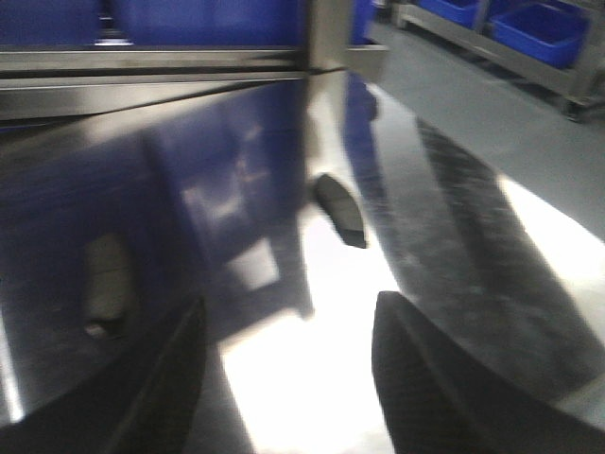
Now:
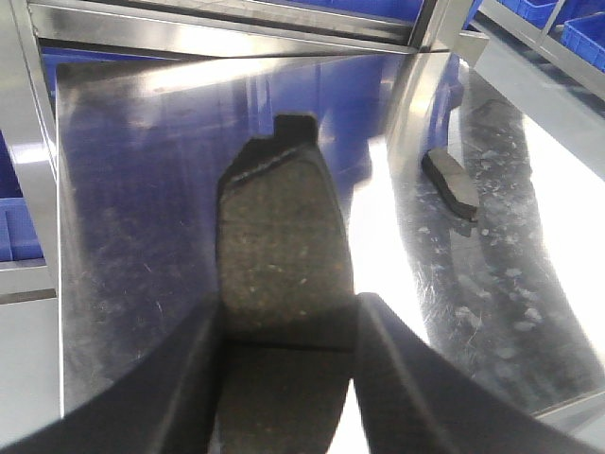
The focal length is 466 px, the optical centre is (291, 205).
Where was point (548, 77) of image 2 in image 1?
[490, 74]
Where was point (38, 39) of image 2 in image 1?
out of view
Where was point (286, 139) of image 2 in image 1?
moved
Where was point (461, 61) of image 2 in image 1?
[355, 75]
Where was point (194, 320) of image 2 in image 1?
on the gripper
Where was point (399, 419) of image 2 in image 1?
on the gripper
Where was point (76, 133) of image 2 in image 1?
out of view
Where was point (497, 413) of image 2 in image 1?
on the gripper
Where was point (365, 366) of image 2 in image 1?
on the gripper
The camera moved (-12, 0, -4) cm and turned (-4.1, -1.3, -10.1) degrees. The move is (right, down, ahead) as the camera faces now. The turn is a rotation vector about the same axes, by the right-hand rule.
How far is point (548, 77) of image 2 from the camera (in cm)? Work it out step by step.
In image 1: (490, 74)
Lens distortion: small
Corrected for the turn = (490, 74) rotated by (4.1, 1.3, 10.1) degrees = (530, 75)
Shift in x = 530 - 548 = -18 px
Pixels from centre = 530 - 291 = 239 px
Depth = (focal length * move right - pixels from centre * move ahead) / shift = (466 * (-12) - 239 * (-4)) / (-18) = (-5592 - (-956)) / (-18) = -4636 / (-18) = 257.6 cm
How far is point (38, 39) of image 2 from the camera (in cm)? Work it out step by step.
In image 1: out of view, so can't triangulate
Estimated depth ~ 55.7 cm
